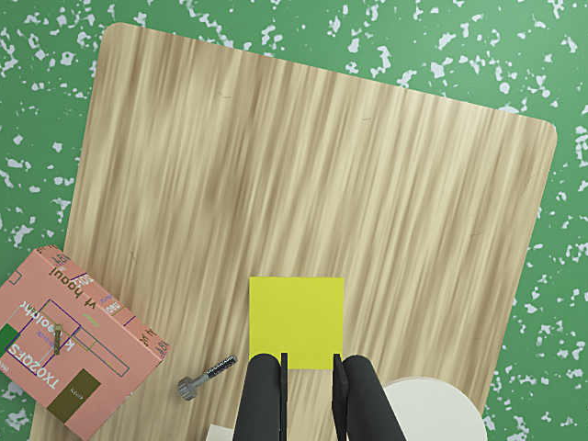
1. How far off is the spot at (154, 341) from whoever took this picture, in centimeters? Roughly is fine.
25
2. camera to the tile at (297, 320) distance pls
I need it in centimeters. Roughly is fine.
26
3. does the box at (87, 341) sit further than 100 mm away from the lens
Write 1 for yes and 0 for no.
1
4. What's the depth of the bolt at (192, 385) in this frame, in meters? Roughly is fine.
0.25
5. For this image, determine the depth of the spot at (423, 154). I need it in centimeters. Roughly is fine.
26
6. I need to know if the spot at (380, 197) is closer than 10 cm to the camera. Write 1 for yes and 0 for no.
0
